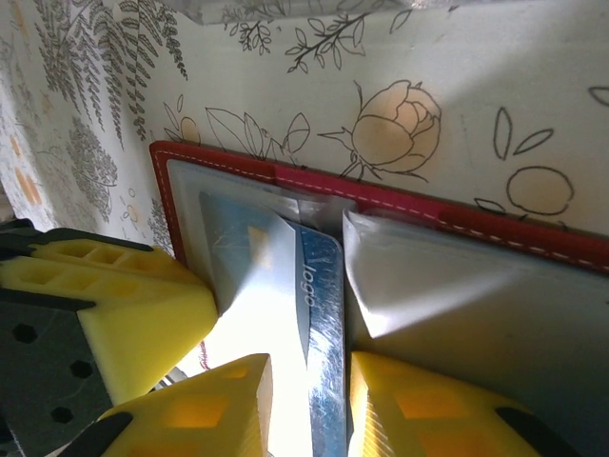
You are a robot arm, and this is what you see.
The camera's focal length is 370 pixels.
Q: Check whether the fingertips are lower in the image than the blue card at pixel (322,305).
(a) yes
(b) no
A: a
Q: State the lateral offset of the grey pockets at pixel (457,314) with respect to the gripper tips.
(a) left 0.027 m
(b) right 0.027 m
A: b
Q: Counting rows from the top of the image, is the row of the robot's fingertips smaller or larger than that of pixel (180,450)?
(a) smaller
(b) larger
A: a
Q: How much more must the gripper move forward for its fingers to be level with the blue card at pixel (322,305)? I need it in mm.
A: 9 mm
